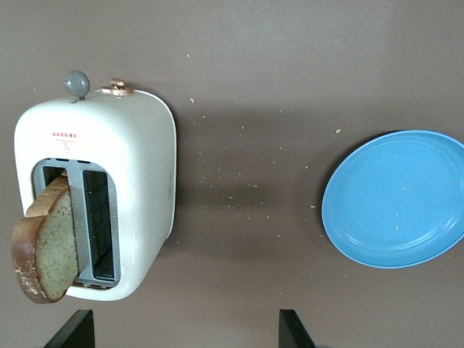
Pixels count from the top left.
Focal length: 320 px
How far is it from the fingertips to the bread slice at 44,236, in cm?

17.2 cm

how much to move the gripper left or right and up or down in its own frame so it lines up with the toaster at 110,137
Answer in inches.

left by 3.0 in / up by 4.2 in

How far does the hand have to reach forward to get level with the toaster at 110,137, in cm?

12.8 cm

